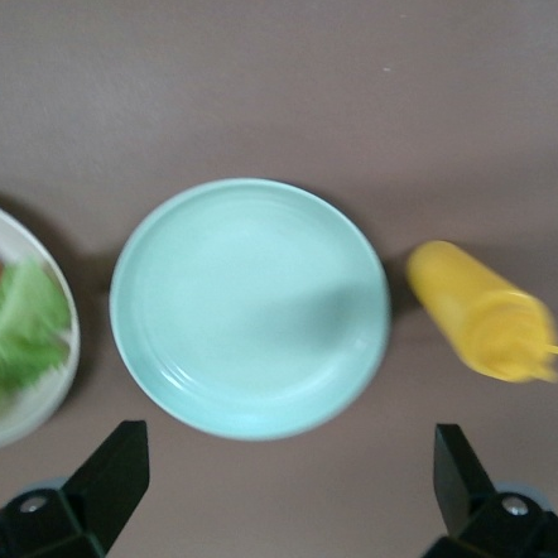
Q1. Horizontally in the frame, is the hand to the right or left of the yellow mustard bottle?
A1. Left

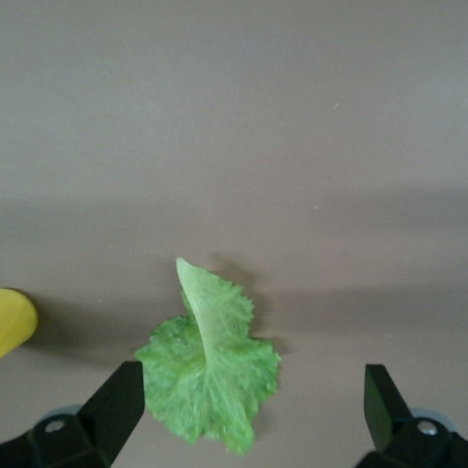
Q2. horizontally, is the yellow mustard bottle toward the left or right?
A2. Left

